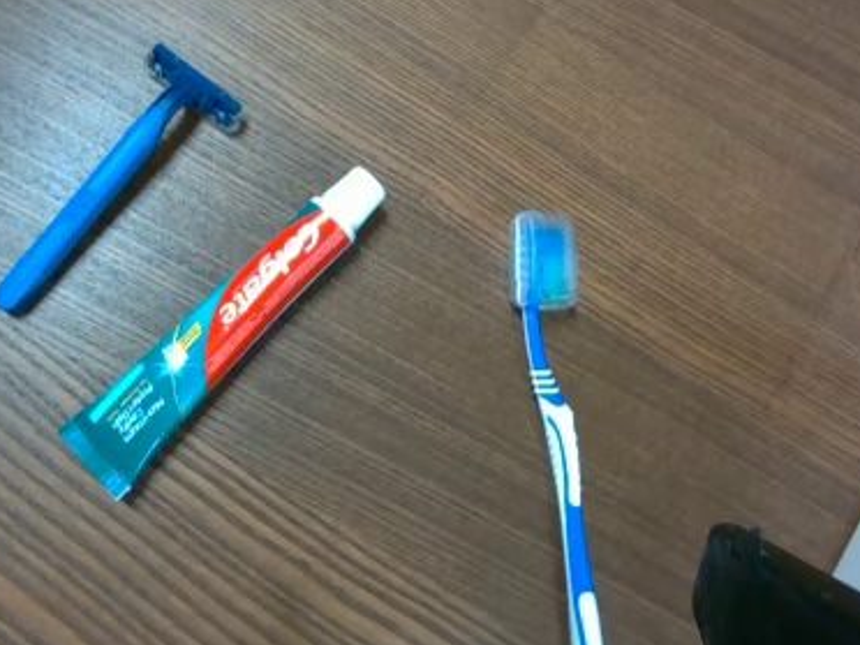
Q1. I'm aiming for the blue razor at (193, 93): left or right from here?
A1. left

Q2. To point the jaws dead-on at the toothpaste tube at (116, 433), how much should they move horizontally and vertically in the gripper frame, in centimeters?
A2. left by 7.8 cm, down by 8.6 cm

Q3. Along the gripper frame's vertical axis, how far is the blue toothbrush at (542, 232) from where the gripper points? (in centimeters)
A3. down by 3.1 cm

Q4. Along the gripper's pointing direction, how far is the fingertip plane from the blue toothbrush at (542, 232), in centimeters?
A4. about 19.5 cm

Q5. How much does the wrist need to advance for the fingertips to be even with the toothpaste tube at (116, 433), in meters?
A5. about 0.142 m

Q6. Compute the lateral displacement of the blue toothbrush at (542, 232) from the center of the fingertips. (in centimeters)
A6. right by 7.6 cm

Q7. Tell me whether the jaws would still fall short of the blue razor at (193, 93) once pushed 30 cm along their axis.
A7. nope

